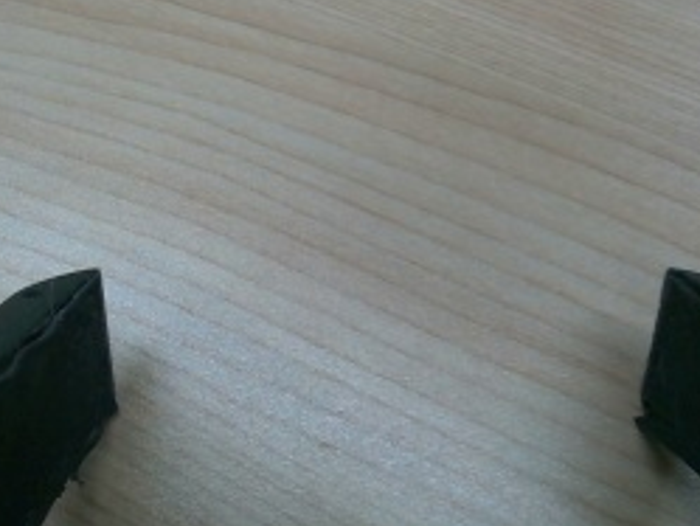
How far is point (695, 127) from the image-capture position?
12.7 cm

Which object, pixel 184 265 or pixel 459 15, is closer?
pixel 184 265

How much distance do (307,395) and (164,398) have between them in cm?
2.4

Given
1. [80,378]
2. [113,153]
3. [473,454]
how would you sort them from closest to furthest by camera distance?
[80,378] → [473,454] → [113,153]

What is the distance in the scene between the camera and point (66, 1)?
138mm

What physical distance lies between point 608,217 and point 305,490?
0.075 meters

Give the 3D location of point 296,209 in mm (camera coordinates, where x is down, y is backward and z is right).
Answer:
(-10, -116, -10)

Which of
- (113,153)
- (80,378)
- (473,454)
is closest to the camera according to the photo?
(80,378)

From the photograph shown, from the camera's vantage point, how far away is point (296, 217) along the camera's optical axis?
0.115 m

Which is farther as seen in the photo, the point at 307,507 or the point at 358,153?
the point at 358,153

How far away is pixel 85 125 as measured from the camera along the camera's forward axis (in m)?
0.123

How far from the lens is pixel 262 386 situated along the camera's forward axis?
0.333 feet

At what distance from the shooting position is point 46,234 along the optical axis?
0.112 meters

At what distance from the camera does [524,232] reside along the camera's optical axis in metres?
0.116

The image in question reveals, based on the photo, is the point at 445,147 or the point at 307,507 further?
the point at 445,147

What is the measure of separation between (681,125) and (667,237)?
2.8 cm

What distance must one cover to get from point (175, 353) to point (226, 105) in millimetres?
54

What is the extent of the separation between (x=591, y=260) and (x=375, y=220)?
0.132 ft

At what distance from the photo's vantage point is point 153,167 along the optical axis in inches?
4.69

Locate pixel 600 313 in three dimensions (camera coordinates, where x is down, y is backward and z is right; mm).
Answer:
(9, -109, 44)

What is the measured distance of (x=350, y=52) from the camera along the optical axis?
13.4 centimetres

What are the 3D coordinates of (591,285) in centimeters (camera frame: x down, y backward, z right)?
(0.4, -11.2, 4.3)

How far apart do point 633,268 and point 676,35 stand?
0.061 m
